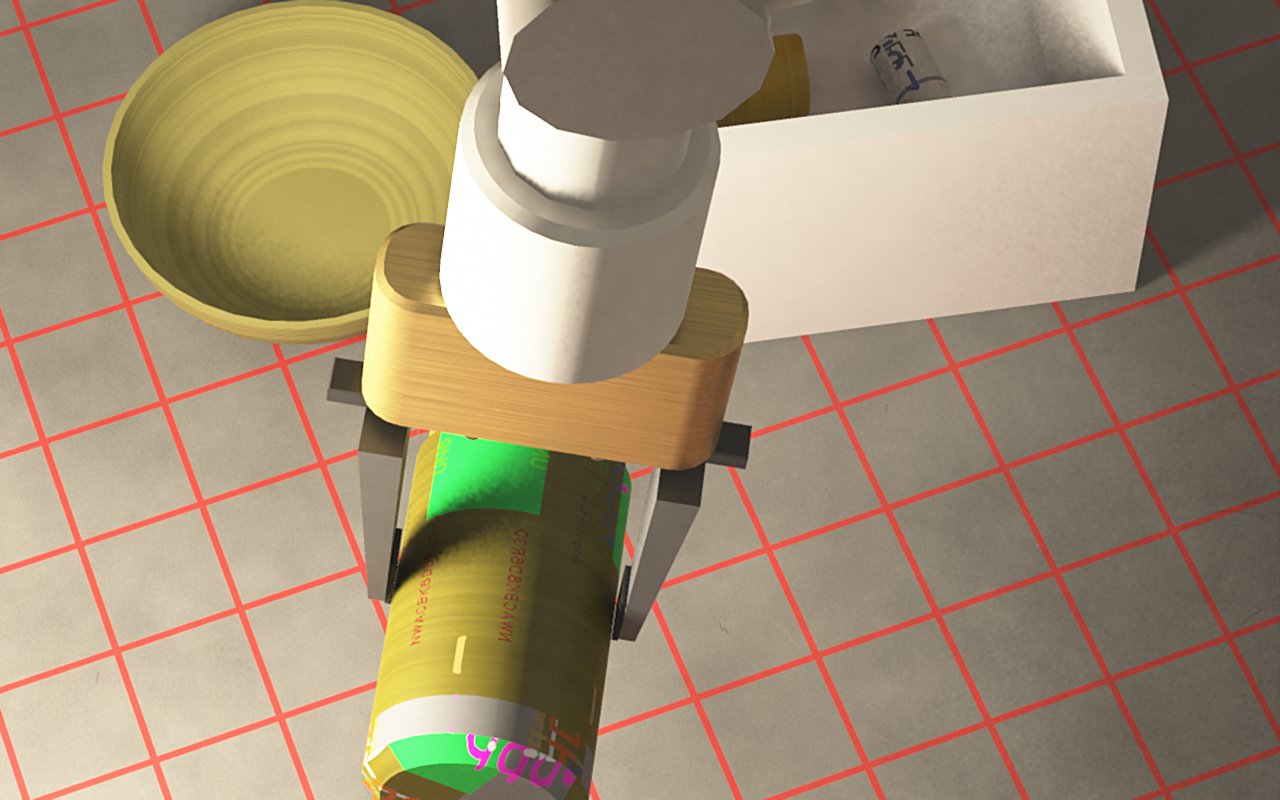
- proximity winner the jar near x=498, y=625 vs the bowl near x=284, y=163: The jar
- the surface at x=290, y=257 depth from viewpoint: 1.39 m
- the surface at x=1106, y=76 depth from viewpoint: 1.32 m
